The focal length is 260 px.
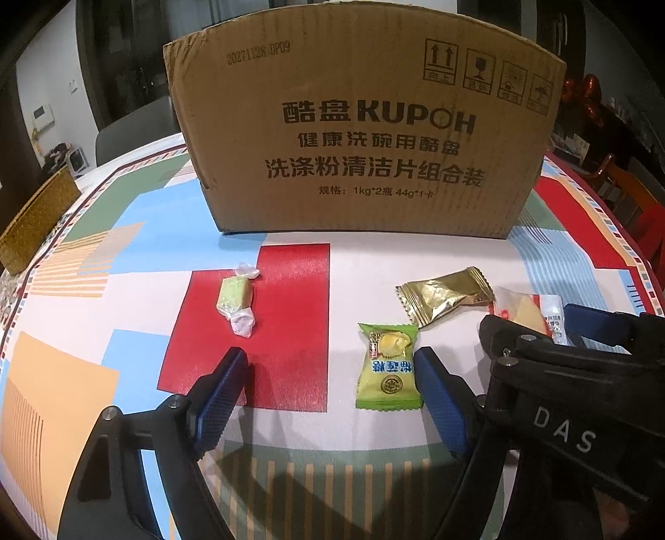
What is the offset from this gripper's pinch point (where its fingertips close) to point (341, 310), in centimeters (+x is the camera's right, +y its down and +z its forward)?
(0.7, -1.9, 0.9)

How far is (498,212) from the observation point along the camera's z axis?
14.8cm

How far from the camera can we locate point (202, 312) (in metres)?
0.14

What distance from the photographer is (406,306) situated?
5.39 inches

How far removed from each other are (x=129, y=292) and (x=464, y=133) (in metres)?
0.25

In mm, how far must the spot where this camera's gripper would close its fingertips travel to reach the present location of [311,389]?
25

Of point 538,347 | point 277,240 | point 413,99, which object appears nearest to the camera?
point 538,347

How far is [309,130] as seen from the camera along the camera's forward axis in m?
0.12

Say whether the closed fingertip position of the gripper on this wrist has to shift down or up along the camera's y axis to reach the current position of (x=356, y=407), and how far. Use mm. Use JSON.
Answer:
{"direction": "down", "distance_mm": 22}

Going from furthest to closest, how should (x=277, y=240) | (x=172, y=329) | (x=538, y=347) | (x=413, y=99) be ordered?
(x=277, y=240)
(x=172, y=329)
(x=413, y=99)
(x=538, y=347)

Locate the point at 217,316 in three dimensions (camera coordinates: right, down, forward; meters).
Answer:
(-0.066, 0.020, 0.140)

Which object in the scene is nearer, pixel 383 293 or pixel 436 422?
pixel 436 422

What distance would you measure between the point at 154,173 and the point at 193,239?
25.1 cm

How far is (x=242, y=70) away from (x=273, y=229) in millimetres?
113

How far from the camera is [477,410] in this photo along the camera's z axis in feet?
0.20

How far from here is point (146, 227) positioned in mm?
211

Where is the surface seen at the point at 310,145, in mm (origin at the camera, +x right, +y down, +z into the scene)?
(-10, -75, 126)

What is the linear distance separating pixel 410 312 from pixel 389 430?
63mm

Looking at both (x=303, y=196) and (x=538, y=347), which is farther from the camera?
(x=303, y=196)

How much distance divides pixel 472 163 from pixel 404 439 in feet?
0.50

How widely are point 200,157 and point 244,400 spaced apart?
141 millimetres

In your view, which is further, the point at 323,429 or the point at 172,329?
the point at 172,329

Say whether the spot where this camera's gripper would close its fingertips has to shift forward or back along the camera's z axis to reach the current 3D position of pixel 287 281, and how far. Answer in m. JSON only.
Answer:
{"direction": "forward", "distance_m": 0.023}

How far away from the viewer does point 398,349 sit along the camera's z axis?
0.11 metres

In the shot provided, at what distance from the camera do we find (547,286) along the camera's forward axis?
139mm

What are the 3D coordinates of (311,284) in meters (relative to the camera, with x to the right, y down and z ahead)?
(-0.011, 0.001, 0.151)

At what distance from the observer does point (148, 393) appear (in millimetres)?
109
